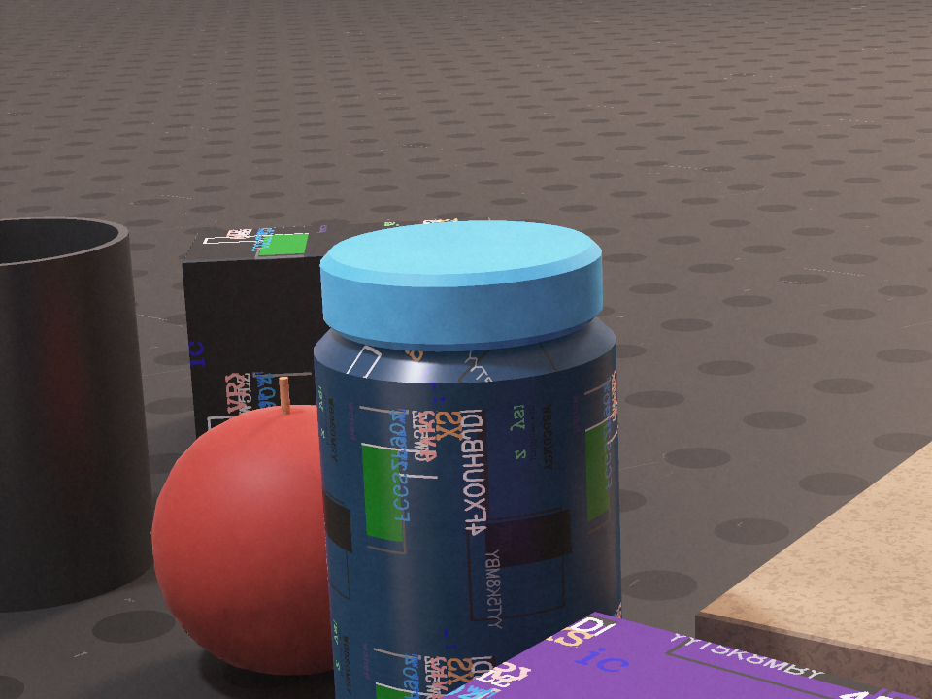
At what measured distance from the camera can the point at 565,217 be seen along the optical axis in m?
1.152

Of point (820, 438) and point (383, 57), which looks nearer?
point (820, 438)

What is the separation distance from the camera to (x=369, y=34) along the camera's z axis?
8.129 feet

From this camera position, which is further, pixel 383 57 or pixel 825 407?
pixel 383 57

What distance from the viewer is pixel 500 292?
0.347m

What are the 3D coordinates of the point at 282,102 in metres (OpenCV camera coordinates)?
(-0.176, -0.238, 1.789)

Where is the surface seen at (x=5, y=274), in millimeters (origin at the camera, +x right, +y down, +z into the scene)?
(-134, -22, 542)

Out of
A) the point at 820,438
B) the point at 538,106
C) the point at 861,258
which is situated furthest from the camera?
the point at 538,106

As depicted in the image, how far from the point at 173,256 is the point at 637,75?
0.900 meters

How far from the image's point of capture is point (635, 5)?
2.772 metres

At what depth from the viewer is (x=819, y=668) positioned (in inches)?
15.51

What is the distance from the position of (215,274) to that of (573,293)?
36.2 centimetres

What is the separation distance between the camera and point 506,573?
0.358 metres

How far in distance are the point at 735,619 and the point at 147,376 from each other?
0.472 m

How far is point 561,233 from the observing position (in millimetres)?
380

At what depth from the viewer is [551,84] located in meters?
1.836

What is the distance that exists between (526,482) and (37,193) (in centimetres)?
103.0
